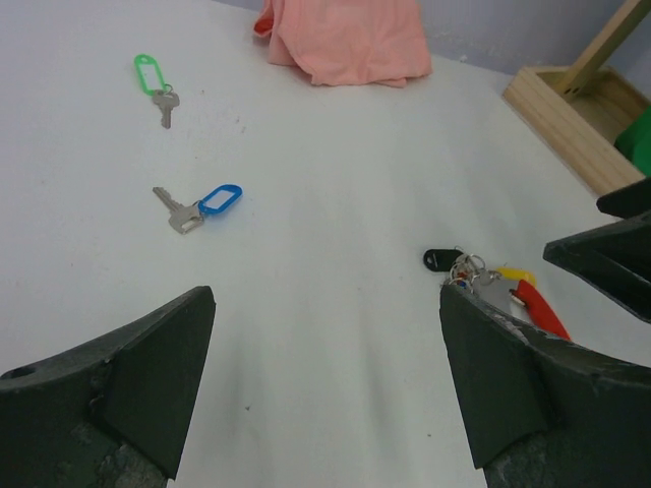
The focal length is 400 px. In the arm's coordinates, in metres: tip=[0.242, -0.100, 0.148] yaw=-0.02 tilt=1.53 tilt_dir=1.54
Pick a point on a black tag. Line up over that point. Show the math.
Black tag: at (437, 259)
Spot straight below the gripper: (268, 400)
Gap right in the picture ≈ 0.142 m
Gap up in the picture ≈ 0.133 m
Picture right, in the arm's axes = (cos(yaw), sin(yaw)) = (cos(-0.02), sin(-0.02)) = (1.000, -0.020)
Picture up, in the arm's axes = (-sin(yaw), cos(yaw)) = (0.020, 1.000)
Move = gap right * picture right + gap up * picture up = 0.142 * (1.000, -0.020) + 0.133 * (0.020, 1.000) = (0.145, 0.130) m
Target = tip + move = (0.242, -0.100) + (0.145, 0.130) = (0.387, 0.030) m
Distance to move = sqrt(0.145^2 + 0.130^2) = 0.195 m
Lined up before moving (within 0.02 m)? 0.195 >= 0.02, so no
